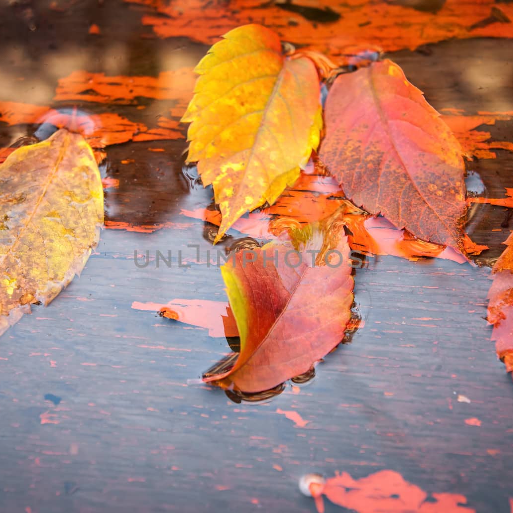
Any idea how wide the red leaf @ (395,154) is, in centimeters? 4 cm
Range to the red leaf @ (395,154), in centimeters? 17 cm
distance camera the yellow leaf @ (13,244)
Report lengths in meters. 0.16 m
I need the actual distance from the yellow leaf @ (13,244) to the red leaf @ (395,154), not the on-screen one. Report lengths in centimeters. 11 cm
